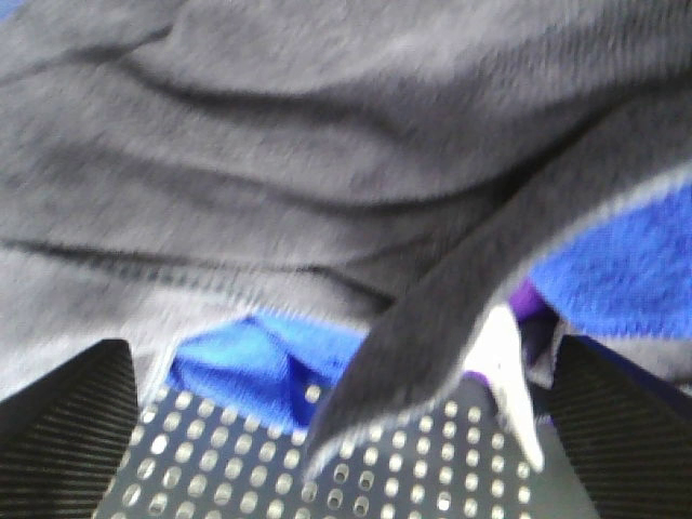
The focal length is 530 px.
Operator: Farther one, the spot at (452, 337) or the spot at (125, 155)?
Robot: My answer is the spot at (125, 155).
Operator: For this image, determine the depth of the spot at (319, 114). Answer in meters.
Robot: Roughly 0.13 m from the viewpoint.
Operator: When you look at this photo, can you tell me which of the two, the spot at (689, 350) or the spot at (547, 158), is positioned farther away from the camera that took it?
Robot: The spot at (689, 350) is deeper.
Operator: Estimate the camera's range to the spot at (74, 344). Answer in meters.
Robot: 0.15 m.
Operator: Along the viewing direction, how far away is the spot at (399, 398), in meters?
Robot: I'd estimate 0.12 m.
